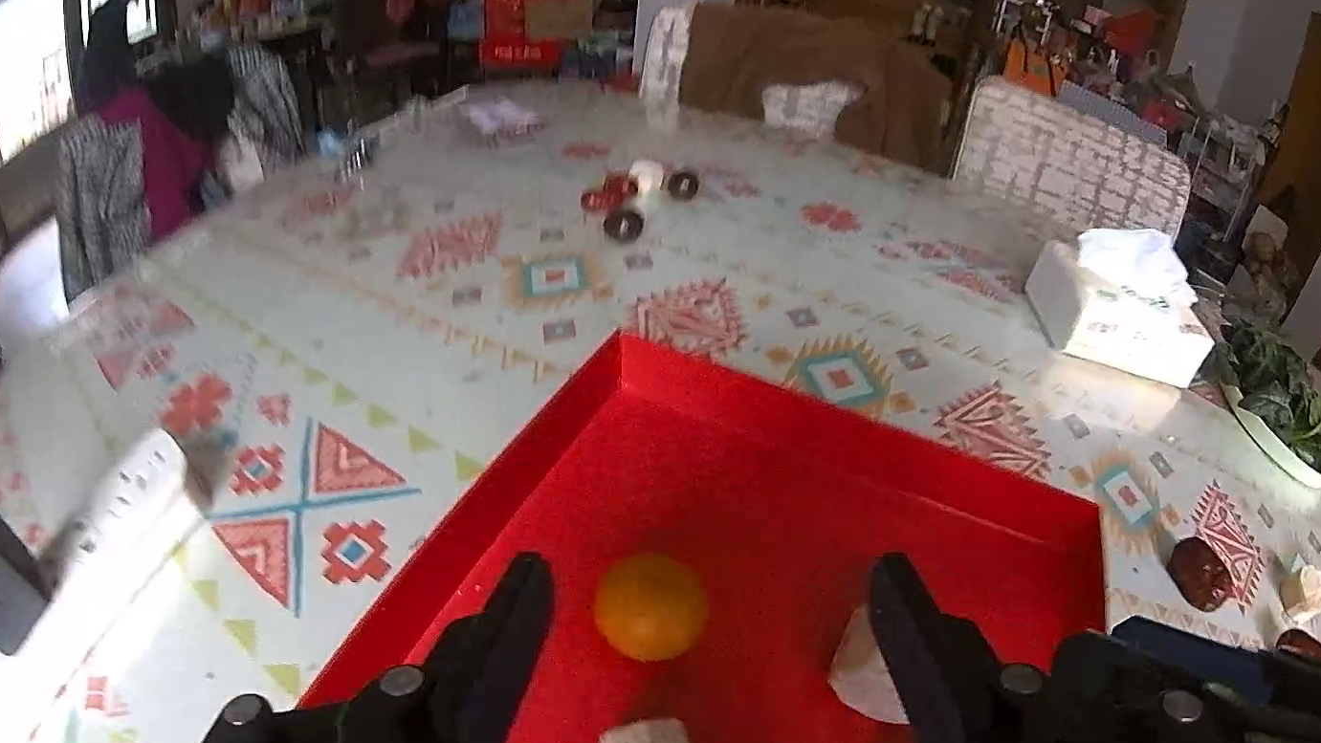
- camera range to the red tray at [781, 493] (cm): 24.9
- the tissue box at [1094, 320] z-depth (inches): 13.3
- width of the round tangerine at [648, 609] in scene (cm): 3.6
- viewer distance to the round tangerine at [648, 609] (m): 0.172
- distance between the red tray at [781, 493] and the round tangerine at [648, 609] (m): 0.094
